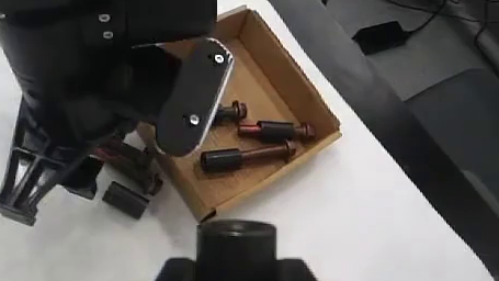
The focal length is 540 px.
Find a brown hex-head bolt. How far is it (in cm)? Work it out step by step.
Position in the image: (265, 131)
Endpoints: (238, 131), (315, 131)
Size in pixels = 315 - 238 = 77 px
Actual size ~ 7.5 cm
Depth = focal length * actual size / size in pixels = 540 * 7.5 / 77 = 52.6 cm
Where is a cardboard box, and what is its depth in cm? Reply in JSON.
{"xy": [265, 81], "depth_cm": 53.1}
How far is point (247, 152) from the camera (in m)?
0.48
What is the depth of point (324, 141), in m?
0.48
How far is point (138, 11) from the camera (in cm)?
24.0
